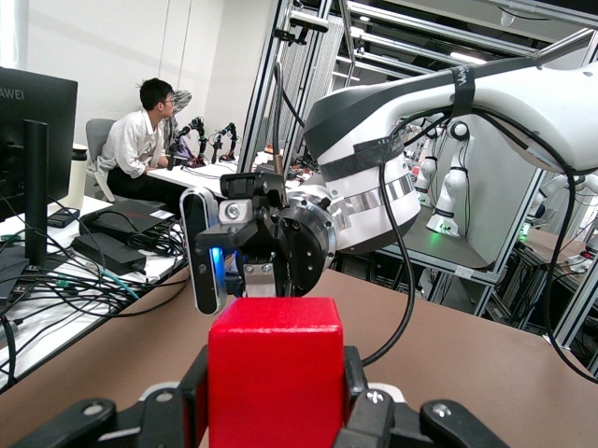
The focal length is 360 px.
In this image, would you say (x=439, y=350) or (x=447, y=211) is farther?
(x=447, y=211)

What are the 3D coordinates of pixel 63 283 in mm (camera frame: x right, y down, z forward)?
(-490, 113, 736)

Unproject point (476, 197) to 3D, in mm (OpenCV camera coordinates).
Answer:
(1225, -216, 2536)

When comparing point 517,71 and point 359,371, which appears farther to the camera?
point 517,71

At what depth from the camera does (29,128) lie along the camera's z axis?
2.441ft

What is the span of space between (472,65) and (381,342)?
2.324ft

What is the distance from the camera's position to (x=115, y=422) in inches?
4.30

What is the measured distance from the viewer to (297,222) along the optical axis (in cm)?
34.3

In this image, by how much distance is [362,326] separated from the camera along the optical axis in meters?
0.973

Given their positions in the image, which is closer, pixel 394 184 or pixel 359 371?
pixel 359 371

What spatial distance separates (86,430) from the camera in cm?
9.9

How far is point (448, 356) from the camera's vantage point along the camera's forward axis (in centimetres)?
94.1

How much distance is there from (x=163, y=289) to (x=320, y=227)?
62.3 cm

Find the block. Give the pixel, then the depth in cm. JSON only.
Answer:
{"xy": [274, 374], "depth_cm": 12.8}

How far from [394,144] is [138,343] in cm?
57.9

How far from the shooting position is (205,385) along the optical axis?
138 millimetres

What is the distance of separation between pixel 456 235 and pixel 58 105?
236.3 cm

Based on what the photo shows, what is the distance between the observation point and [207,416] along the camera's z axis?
140mm
